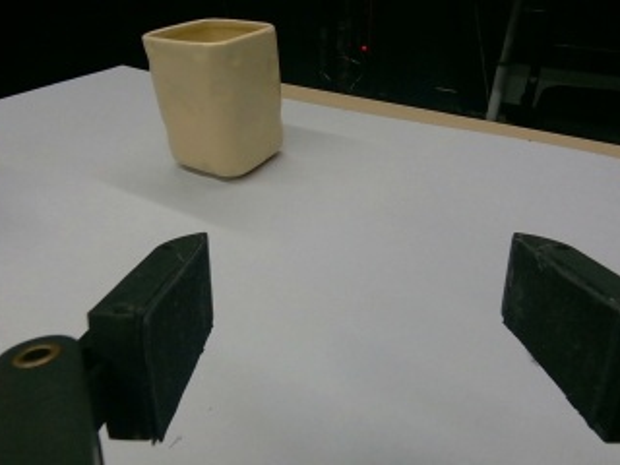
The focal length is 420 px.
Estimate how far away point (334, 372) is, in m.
0.204
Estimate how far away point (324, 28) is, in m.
1.756
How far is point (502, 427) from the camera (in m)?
0.180
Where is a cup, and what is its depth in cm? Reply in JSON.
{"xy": [212, 55], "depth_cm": 28.8}
